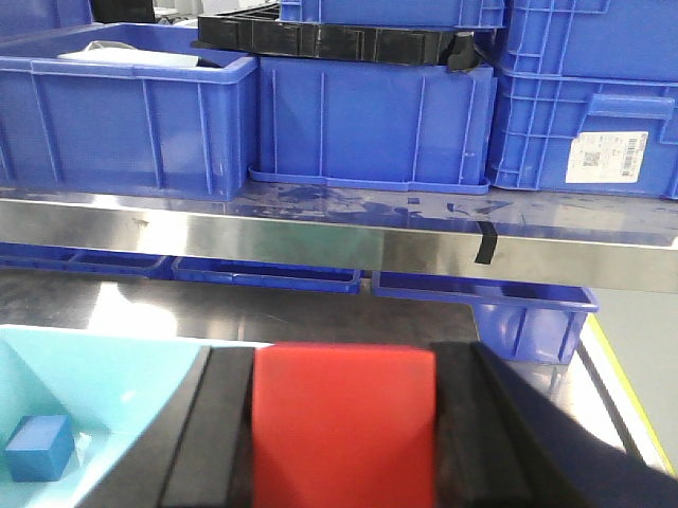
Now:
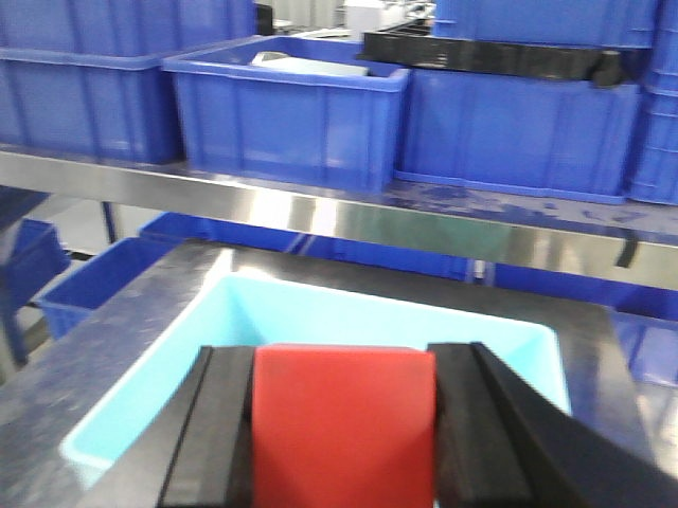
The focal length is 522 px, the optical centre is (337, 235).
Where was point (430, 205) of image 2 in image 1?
[282, 211]
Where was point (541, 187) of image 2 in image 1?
[406, 181]
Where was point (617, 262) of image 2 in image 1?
[477, 259]
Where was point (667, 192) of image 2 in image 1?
[530, 177]
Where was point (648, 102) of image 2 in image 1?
[505, 85]
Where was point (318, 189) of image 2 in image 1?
[152, 200]
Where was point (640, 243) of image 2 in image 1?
[499, 238]
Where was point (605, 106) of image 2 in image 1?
[462, 91]
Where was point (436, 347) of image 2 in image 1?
on the gripper
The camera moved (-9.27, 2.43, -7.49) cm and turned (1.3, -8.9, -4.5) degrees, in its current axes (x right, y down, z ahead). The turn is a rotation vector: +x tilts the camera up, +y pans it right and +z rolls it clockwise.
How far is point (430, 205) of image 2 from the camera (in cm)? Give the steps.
Match in image 1: (282, 211)
Lens distortion: small
Corrected for the turn = (282, 211) rotated by (-1.3, 8.9, 4.5) degrees = (365, 222)
Shift in x = 365 - 430 = -65 px
Pixels from centre = 365 - 337 = 28 px
Depth = (focal length * move right - pixels from centre * move ahead) / shift = (522 * (-9.27) - 28 * (-7.49)) / (-65) = (-4838.94 - (-209.72)) / (-65) = -4629.22 / (-65) = 71.2 cm
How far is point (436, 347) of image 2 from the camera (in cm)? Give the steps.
Match in image 1: it moves with the camera, so can't triangulate
Depth ≈ 10.9 cm
